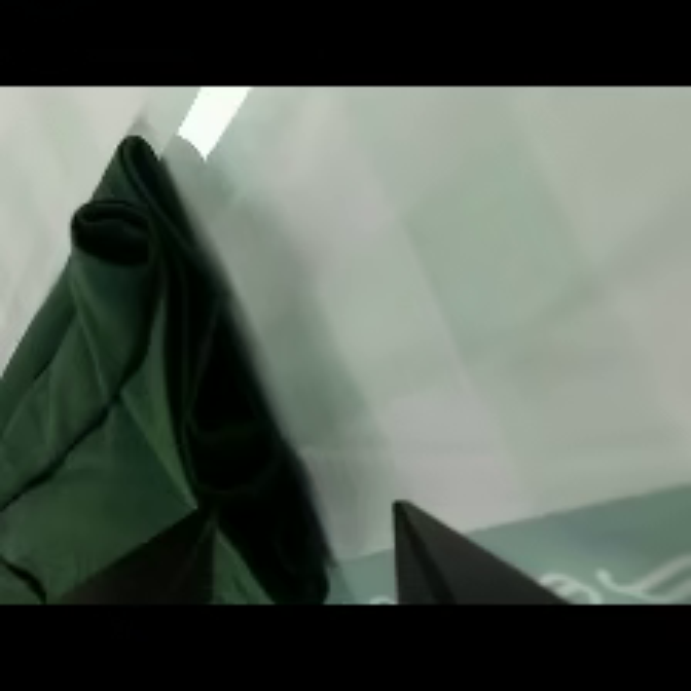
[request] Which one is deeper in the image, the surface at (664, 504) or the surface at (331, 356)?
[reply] the surface at (331, 356)
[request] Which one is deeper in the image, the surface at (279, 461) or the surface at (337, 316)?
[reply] the surface at (279, 461)
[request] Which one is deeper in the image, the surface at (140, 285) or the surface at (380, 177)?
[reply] the surface at (140, 285)
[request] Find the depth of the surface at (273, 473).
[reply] 25.3 centimeters
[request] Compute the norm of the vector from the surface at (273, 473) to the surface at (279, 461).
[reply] 0.5 centimeters
